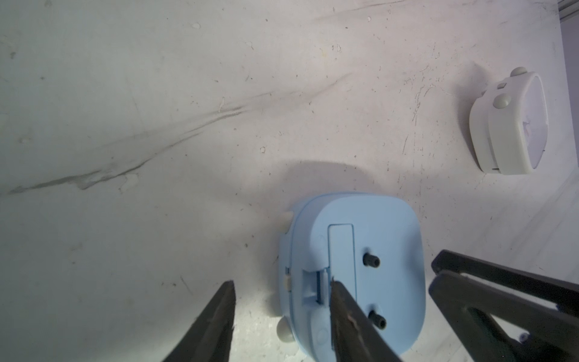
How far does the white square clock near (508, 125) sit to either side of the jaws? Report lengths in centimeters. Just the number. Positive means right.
+22.0
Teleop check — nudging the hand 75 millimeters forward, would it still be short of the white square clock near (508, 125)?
Yes
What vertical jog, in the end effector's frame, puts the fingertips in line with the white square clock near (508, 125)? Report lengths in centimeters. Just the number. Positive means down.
-4.2
